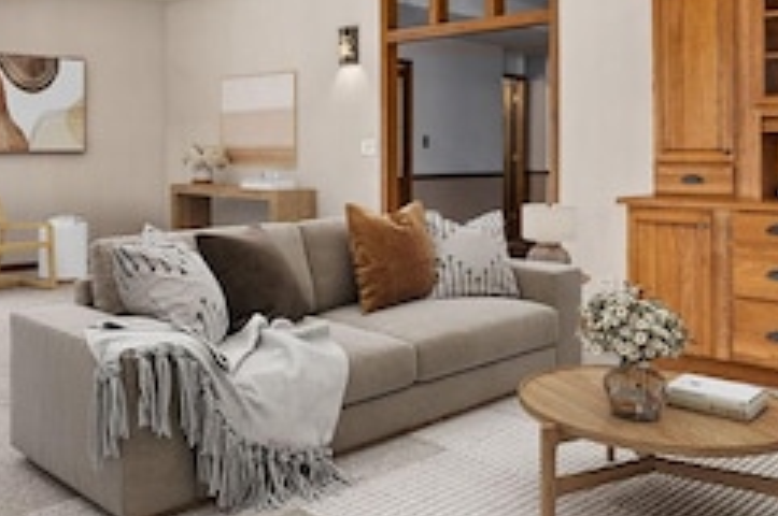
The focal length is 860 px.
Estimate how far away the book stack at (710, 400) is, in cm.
273.2
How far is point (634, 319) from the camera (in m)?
2.69
